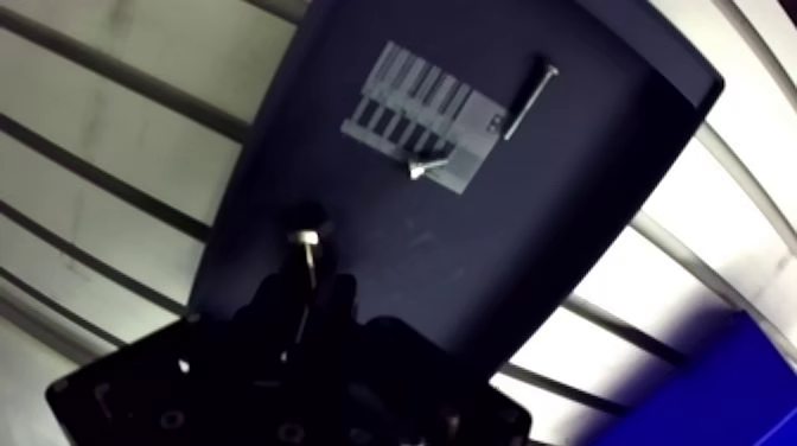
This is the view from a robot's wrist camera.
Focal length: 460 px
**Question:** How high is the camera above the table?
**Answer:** 15.9 cm

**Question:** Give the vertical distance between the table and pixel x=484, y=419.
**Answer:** 9.8 cm

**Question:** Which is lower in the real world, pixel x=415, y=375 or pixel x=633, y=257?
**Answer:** pixel x=633, y=257

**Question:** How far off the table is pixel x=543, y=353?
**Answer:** 0.0 cm

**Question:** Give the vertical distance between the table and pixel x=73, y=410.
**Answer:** 10.5 cm

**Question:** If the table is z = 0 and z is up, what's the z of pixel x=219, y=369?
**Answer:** 8.7 cm

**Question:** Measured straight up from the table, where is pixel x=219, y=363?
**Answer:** 8.4 cm

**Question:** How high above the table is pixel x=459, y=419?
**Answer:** 9.7 cm

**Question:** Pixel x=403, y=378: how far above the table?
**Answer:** 8.0 cm

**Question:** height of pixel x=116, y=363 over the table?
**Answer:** 8.5 cm

